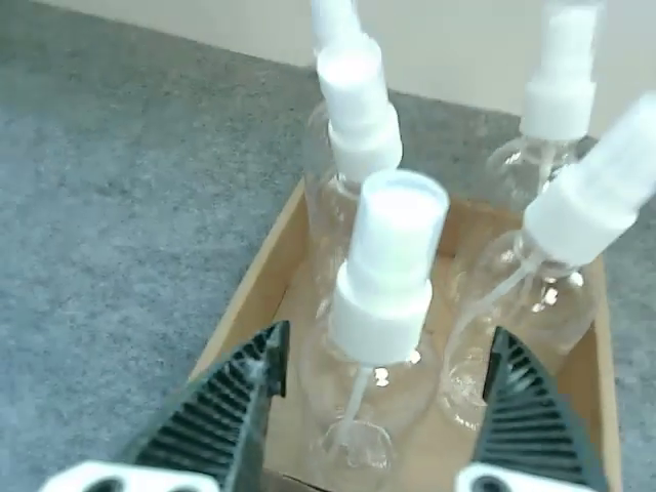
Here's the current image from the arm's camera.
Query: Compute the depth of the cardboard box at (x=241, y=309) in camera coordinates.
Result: 19.5 cm
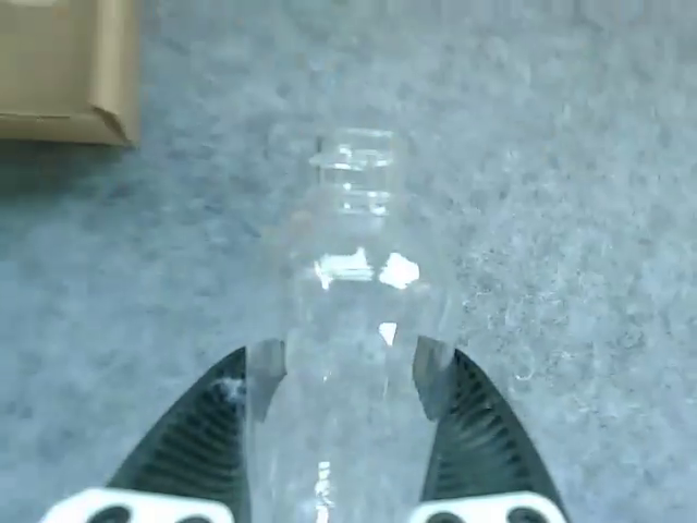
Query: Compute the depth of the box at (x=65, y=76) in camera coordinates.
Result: 17.9 cm
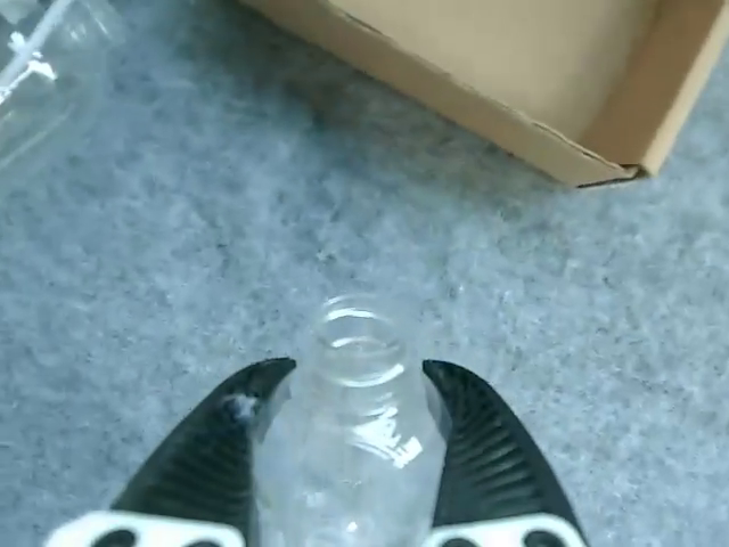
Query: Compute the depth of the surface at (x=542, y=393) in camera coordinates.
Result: 18.9 cm
